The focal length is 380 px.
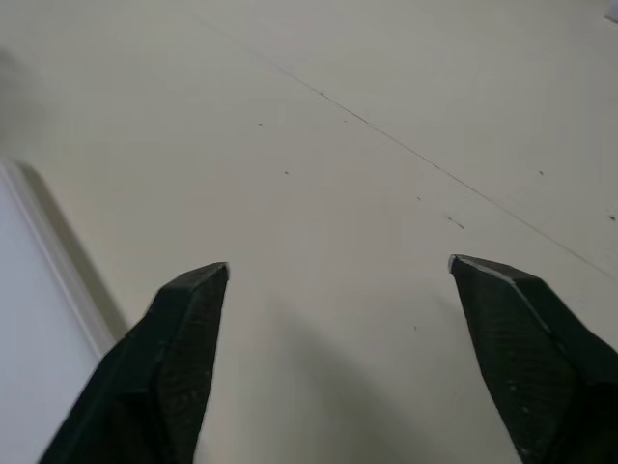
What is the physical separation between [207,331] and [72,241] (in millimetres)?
130

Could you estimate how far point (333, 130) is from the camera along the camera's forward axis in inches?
8.69

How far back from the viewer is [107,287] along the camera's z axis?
0.16 metres

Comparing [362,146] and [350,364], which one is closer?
[350,364]

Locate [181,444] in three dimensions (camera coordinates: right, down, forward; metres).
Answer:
(-0.021, 0.037, 0.066)

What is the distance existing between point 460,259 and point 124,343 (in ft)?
0.26

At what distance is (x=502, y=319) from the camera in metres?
0.08

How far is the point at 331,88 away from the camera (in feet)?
0.79

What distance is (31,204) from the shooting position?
0.19 m

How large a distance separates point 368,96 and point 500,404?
19.8 centimetres

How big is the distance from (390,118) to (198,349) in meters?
0.19

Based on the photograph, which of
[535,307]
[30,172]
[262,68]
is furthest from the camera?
[262,68]

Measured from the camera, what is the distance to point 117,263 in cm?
17.1

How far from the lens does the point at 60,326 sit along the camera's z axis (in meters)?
0.15

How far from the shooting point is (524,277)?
76 mm

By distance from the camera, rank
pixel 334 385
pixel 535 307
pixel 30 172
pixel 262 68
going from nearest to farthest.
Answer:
1. pixel 535 307
2. pixel 334 385
3. pixel 30 172
4. pixel 262 68

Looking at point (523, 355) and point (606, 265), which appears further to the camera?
point (606, 265)

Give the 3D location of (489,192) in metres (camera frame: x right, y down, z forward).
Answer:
(0.095, -0.020, 0.193)

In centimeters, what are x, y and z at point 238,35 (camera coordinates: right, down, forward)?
(-4.6, -14.1, 27.1)

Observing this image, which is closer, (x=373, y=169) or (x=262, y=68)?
(x=373, y=169)

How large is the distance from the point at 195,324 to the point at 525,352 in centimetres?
6.2

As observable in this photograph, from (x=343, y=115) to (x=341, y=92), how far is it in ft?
0.07

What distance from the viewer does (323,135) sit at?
21.8 centimetres
